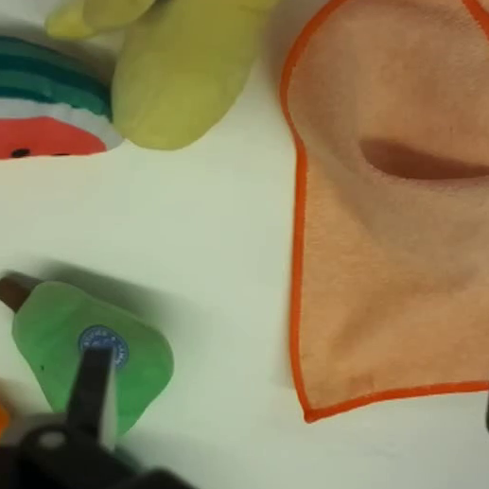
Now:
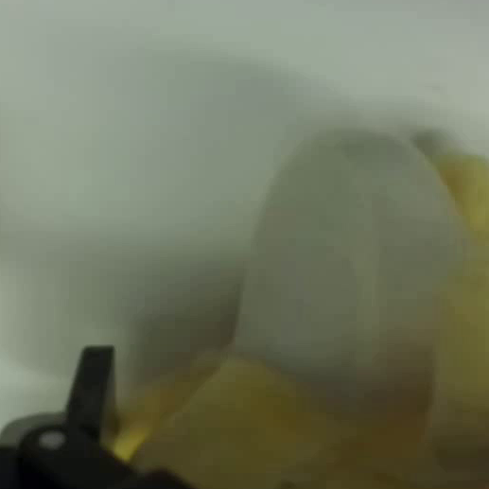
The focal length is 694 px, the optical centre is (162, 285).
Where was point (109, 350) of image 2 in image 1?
on the gripper
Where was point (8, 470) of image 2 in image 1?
on the gripper
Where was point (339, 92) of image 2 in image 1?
out of view
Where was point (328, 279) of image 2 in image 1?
out of view
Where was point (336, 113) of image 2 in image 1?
out of view
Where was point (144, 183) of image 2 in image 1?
out of view
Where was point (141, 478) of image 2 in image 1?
on the gripper
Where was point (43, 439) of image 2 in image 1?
on the gripper
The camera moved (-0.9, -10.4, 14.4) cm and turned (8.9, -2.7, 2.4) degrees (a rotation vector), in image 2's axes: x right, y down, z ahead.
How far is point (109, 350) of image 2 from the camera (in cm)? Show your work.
In image 1: it moves with the camera, so can't triangulate
Depth by eye ≈ 15.0 cm
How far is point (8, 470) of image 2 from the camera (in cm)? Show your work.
In image 1: it moves with the camera, so can't triangulate
Depth by eye ≈ 11.4 cm
